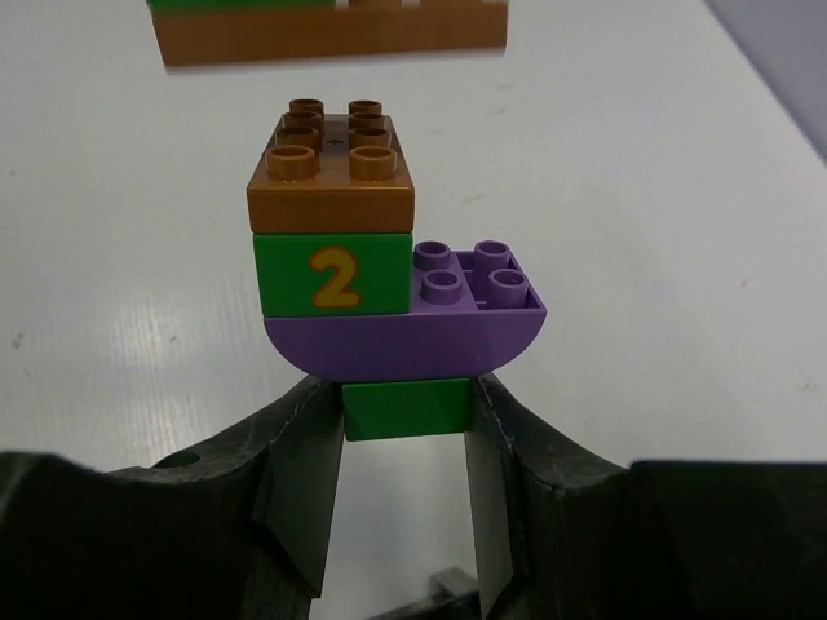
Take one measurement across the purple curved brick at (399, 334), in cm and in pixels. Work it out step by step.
Physical span ≈ 5.3 cm
Edges: (317, 375), (522, 274)
Apparent span = √((522 - 317)² + (375 - 274)²) = 229 px
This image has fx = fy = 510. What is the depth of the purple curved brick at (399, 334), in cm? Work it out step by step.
Depth = focal length · physical span / apparent span = 510 · 5.3 / 229 = 11.8 cm
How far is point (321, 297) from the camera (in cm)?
10.2
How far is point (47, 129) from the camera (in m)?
0.34
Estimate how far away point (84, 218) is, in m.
0.32
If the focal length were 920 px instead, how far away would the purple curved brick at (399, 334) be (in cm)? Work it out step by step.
Depth = focal length · physical span / apparent span = 920 · 5.3 / 229 = 21.3 cm
